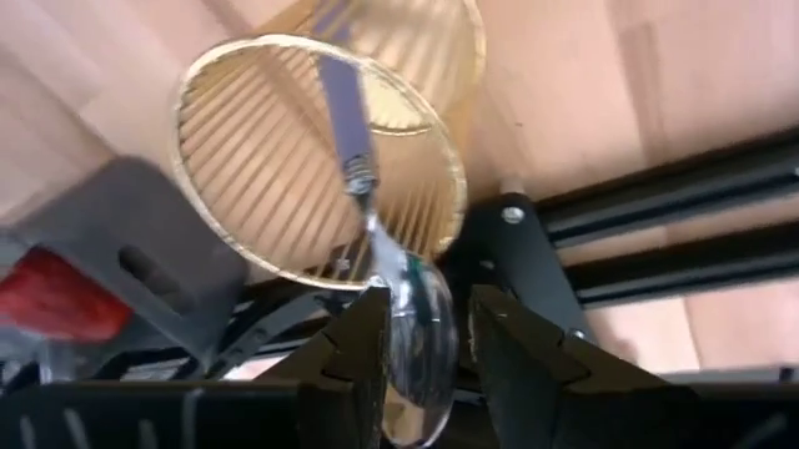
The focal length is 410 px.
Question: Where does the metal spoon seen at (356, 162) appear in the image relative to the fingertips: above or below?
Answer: above

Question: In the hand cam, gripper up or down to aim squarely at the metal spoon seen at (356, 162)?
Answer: up

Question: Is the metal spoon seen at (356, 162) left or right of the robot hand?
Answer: left

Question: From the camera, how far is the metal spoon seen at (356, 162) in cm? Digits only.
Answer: 12

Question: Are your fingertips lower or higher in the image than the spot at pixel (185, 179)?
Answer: lower

